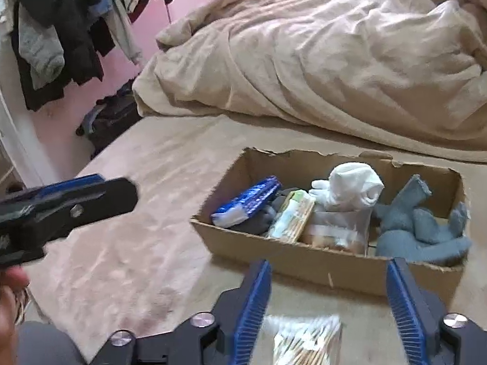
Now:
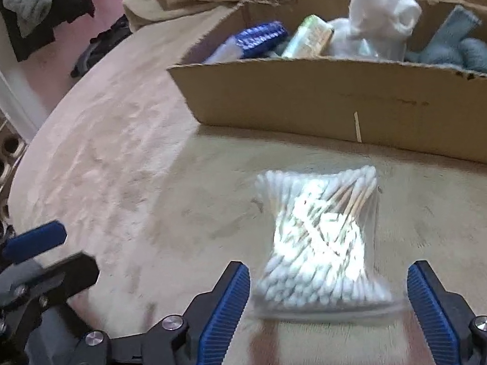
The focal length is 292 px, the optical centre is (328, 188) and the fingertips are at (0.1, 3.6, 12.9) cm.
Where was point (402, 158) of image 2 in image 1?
[362, 300]
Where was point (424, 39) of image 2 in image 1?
[390, 193]
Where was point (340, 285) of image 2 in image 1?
out of view
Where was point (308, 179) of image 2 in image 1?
[295, 323]
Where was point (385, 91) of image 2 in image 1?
[348, 268]
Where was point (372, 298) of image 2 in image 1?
out of view
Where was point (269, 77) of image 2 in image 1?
[266, 248]
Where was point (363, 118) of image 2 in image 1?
[334, 277]
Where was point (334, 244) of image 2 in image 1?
out of view
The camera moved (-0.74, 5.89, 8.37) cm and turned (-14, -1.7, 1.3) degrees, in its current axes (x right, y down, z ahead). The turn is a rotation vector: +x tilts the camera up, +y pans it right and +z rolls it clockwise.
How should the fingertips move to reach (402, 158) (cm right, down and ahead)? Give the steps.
In image 1: (362, 300)
Lens distortion: too large to triangulate
Depth ≈ 18.7 cm
Right of the camera ≈ 4.9 cm
Down from the camera ≈ -2.0 cm
From the fingertips = (right, down, depth) − fingertips = (4.9, -2.0, 18.7) − (0.1, 3.6, 12.9) = (4.8, -5.6, 5.8) cm
Would closing now pinch that exact spot? no
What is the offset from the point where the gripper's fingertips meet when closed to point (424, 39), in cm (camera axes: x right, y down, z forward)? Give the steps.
In image 1: (390, 193)
Lens distortion: too large to triangulate
Depth ≈ 22.2 cm
Right of the camera ≈ 8.5 cm
Down from the camera ≈ -13.1 cm
From the fingertips = (right, down, depth) − fingertips = (8.5, -13.1, 22.2) − (0.1, 3.6, 12.9) = (8.4, -16.7, 9.3) cm
Would closing now pinch that exact spot? no
